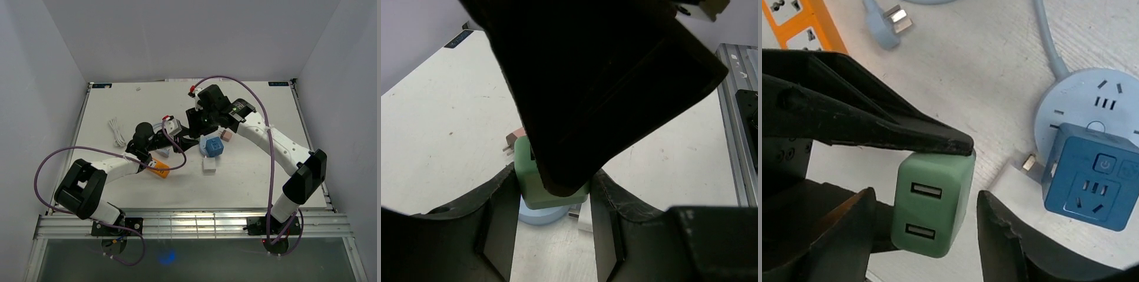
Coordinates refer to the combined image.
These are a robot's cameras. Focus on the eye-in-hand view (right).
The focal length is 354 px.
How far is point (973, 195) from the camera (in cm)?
36.4
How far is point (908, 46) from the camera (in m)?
0.345
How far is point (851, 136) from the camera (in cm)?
12.8
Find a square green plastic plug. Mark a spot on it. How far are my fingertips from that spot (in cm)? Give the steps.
Where the fingertips would meet: at (925, 198), depth ~ 14.9 cm
Square green plastic plug: at (931, 206), depth ~ 14.0 cm
Ahead = object depth - fingertip depth = 14.0 - 14.9 = -0.9 cm
Right of the fingertips ~ 0.3 cm
Down from the fingertips ~ 0.2 cm
Straight-line distance = sqrt(ahead**2 + right**2 + down**2) = sqrt((-0.9)**2 + 0.3**2 + 0.2**2) = 1.0 cm
